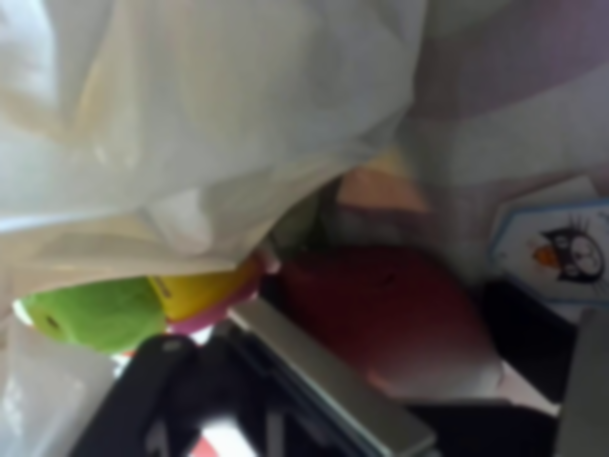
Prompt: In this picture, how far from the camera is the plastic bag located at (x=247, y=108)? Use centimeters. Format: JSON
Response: {"result_cm": 10.8}

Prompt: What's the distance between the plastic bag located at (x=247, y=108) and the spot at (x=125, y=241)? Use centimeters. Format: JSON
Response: {"result_cm": 5.5}

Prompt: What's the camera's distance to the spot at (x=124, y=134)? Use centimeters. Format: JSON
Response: {"result_cm": 10.5}

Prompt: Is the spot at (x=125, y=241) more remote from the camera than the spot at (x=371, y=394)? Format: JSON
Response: {"result": true}

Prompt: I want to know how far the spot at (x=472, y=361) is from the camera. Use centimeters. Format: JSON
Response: {"result_cm": 13.5}

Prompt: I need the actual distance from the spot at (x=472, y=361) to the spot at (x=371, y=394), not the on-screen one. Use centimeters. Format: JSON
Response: {"result_cm": 6.1}

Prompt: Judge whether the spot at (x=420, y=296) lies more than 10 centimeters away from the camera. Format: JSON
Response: {"result": true}

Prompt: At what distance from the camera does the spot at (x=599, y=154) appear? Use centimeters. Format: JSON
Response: {"result_cm": 11.8}

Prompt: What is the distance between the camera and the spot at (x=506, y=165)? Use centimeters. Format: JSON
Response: {"result_cm": 13.4}

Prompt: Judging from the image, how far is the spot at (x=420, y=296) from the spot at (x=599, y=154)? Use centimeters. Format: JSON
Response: {"result_cm": 6.0}

